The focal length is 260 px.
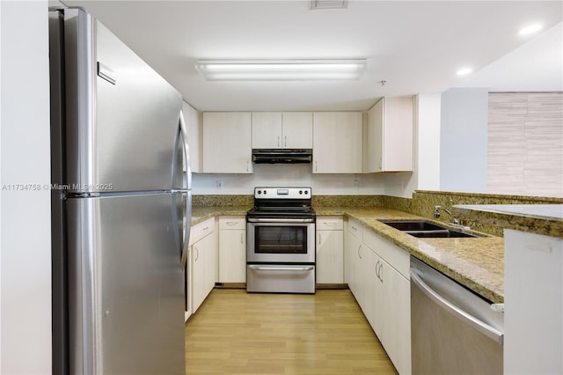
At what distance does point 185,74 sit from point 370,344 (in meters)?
2.66

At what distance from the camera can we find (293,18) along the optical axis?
56.8 inches

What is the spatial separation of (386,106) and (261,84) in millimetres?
1391

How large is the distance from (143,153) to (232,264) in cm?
230

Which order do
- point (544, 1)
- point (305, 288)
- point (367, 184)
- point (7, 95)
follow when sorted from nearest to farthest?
point (7, 95)
point (544, 1)
point (305, 288)
point (367, 184)

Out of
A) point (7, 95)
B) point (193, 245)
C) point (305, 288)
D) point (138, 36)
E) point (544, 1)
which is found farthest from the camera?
point (305, 288)

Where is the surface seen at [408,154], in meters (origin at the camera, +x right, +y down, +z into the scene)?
(1.38, -0.36, 2.80)

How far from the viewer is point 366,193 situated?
3.65 m

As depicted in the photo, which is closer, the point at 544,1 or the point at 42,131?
the point at 42,131

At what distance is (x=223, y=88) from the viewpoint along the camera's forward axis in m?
2.50

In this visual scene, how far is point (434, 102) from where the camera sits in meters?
2.68

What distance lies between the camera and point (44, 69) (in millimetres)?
645

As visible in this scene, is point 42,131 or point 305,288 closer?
point 42,131

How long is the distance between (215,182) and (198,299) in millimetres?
1674

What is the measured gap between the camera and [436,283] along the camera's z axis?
46.0 inches

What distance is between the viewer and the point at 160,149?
115cm

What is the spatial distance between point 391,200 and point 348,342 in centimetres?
191

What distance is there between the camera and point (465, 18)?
1.44 m

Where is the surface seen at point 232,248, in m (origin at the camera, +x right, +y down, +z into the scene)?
(-0.58, 0.73, 3.08)

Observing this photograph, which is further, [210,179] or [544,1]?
[210,179]

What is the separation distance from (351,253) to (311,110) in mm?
1803

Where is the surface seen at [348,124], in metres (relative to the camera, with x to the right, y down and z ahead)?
(0.87, -0.82, 3.35)

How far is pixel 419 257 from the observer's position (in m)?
1.31
